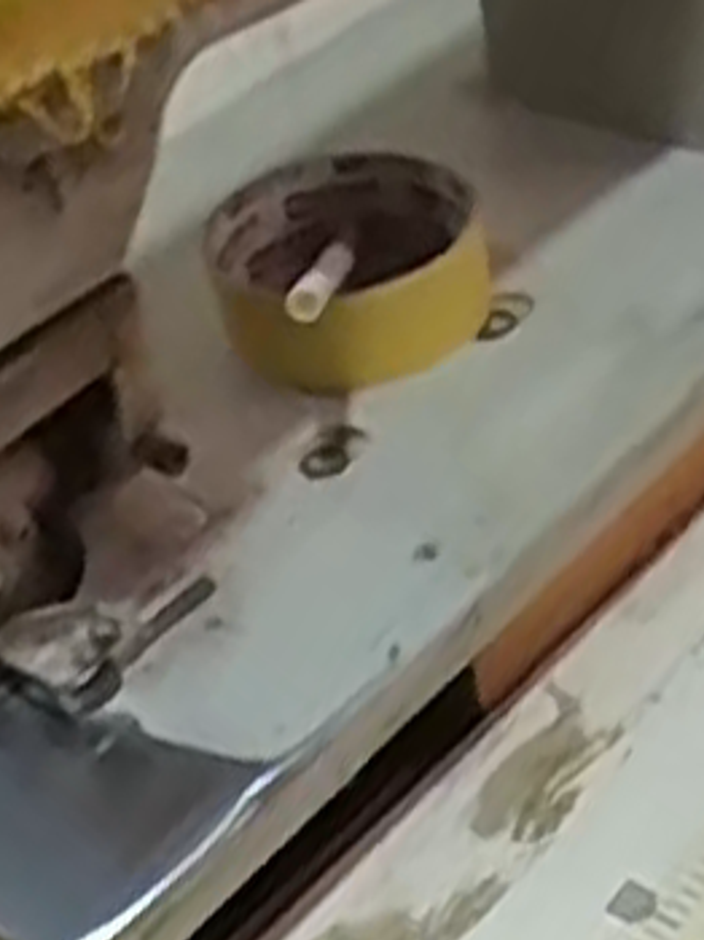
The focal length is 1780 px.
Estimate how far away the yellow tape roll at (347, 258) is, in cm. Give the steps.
Edges: (207, 269), (491, 269)
True span: about 8.4 cm
Apparent span = 491 - 207 = 284 px
Distance = focal length * true span / apparent span = 1780 * 8.4 / 284 = 52.6 cm
